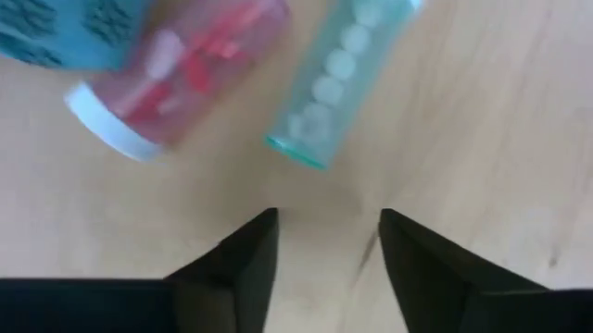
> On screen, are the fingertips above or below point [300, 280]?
In the photo, the fingertips are above point [300, 280].
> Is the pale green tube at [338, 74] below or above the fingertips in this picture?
In the picture, the pale green tube at [338, 74] is above the fingertips.
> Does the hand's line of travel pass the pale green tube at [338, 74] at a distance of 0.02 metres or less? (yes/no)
no
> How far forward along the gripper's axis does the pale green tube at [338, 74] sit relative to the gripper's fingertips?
0.6 inches ahead.
